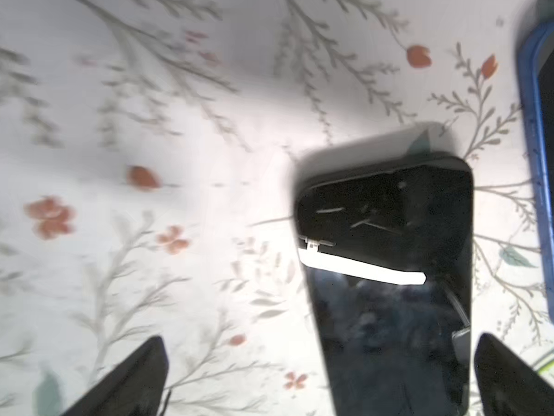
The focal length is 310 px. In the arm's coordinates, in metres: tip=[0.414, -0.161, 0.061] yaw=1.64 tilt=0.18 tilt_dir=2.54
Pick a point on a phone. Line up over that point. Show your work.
Phone: pixel (384, 219)
Spot straight below the gripper: (308, 275)
Error right in the picture ≈ 0.032 m
Error up in the picture ≈ 0.022 m
Picture right, in the arm's axes = (cos(yaw), sin(yaw)) = (cos(1.64), sin(1.64)) = (-0.069, 0.998)
Picture up, in the arm's axes = (-sin(yaw), cos(yaw)) = (-0.998, -0.069)
Move = error right · picture right + error up · picture up = 0.032 · (-0.069, 0.998) + 0.022 · (-0.998, -0.069) = (-0.024, 0.030) m
Target = tip + move = (0.414, -0.161) + (-0.024, 0.030) = (0.390, -0.131) m
Length of the move = √((-0.024)² + 0.030²) = 0.038 m
Lined up already (within 0.02 m)? 0.038 ≥ 0.02, so no
